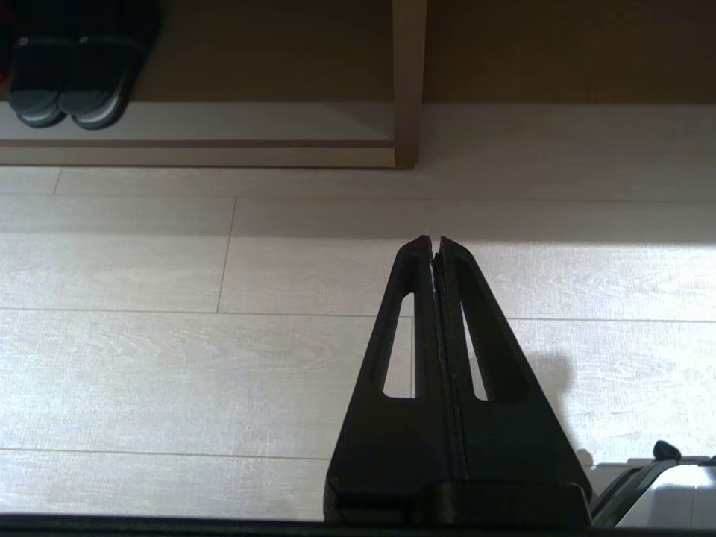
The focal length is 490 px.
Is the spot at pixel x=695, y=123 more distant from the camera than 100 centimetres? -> No.
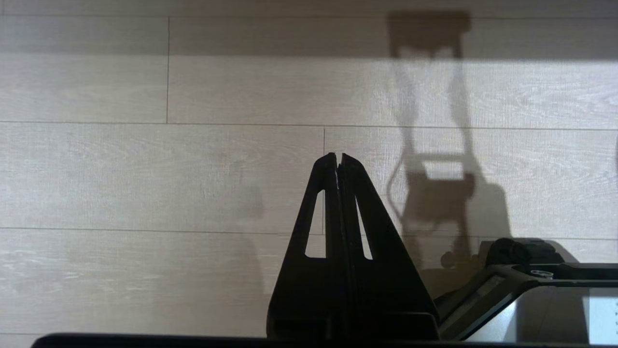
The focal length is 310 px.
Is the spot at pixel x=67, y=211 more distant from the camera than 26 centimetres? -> Yes.
